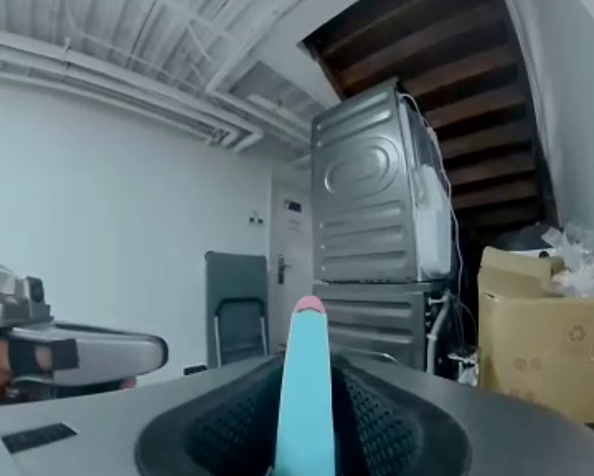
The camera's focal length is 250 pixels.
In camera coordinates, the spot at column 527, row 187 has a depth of 154 centimetres.
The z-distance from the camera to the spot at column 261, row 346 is 220 centimetres.
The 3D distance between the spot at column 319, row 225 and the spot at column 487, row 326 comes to 78 centimetres.
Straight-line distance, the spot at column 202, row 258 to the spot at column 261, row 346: 96 centimetres.
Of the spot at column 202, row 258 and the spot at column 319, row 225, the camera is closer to the spot at column 319, row 225.
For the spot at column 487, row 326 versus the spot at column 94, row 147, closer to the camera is the spot at column 487, row 326.
